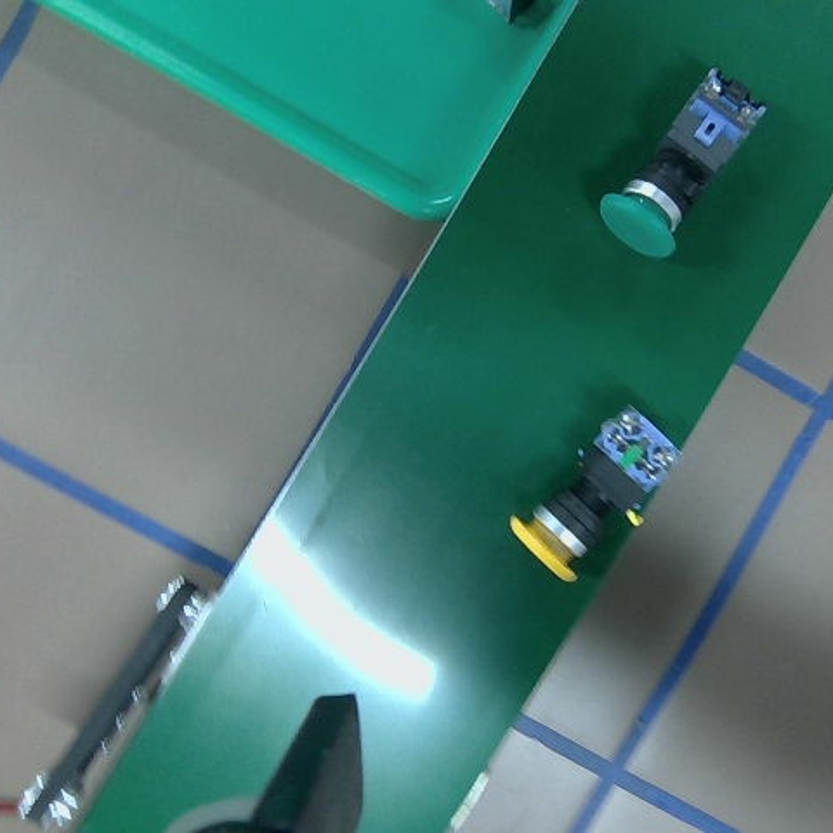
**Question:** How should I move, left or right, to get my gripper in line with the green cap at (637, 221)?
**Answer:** Right.

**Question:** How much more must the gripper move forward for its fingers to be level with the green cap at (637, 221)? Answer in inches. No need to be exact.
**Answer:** 8 inches.

